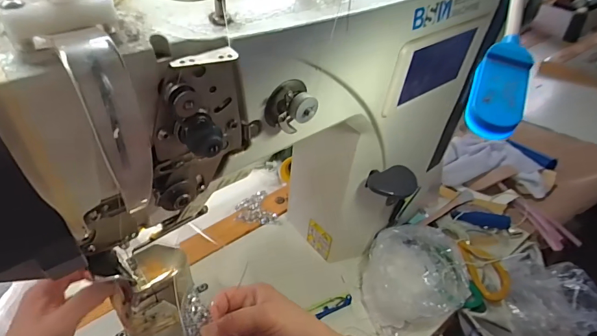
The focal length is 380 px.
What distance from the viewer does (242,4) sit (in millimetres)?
261

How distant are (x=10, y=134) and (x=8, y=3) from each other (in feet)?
0.197

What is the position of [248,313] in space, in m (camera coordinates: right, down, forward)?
(-0.045, 0.129, 0.338)

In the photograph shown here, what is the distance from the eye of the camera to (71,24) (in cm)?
18.6

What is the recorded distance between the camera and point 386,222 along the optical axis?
1.932ft

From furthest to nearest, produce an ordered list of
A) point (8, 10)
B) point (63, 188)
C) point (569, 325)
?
1. point (569, 325)
2. point (63, 188)
3. point (8, 10)

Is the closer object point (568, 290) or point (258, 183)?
point (568, 290)

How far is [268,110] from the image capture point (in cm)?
28.3

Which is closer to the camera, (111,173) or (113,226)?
(111,173)

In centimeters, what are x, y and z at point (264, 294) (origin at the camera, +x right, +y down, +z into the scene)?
(-3.3, 12.1, 36.8)

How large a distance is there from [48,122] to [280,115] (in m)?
0.144

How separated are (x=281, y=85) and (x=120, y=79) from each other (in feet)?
0.368

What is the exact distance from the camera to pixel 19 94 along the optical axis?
0.183 m

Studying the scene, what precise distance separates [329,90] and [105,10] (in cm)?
17.8

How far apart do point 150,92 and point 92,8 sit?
51 mm

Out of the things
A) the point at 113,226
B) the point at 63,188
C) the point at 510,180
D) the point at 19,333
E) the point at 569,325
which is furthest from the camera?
the point at 510,180

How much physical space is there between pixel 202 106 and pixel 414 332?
1.429 feet

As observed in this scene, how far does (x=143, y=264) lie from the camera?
37.4 cm

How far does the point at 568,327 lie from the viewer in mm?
523

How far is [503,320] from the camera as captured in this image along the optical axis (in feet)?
1.755

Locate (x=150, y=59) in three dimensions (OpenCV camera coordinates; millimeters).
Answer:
(-82, -60, 213)

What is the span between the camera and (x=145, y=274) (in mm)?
366

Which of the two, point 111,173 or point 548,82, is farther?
point 548,82
